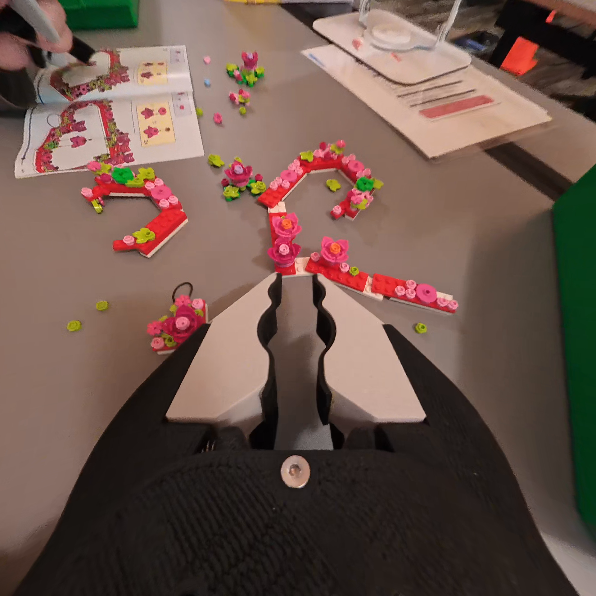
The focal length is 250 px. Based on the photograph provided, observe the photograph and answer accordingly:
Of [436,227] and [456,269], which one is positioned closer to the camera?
[456,269]

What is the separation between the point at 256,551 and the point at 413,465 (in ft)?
0.108

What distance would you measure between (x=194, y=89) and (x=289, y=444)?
1.332 feet

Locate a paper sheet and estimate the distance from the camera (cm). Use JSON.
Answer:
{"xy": [451, 106], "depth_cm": 32.4}

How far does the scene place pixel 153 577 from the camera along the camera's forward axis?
0.125 ft

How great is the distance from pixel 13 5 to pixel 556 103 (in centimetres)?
59.0

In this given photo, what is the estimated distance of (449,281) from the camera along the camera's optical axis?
0.679ft

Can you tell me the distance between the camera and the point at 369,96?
327mm

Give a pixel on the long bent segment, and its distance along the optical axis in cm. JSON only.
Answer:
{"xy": [283, 238], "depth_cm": 18.6}

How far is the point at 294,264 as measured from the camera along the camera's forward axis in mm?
197

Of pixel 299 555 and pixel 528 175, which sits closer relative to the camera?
pixel 299 555

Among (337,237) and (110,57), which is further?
(110,57)

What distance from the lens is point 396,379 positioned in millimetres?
74

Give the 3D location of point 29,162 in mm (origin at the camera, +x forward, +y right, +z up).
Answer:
(237, -255, 129)

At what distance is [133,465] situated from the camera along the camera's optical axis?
2.15 inches

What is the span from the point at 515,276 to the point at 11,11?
0.454 meters

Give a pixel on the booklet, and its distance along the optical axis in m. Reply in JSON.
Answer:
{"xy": [161, 106], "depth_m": 0.277}

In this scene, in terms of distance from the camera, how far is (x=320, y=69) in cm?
35.4

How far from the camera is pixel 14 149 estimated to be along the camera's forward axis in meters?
0.248

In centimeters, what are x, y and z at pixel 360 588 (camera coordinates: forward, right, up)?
(3.7, 0.9, -4.3)
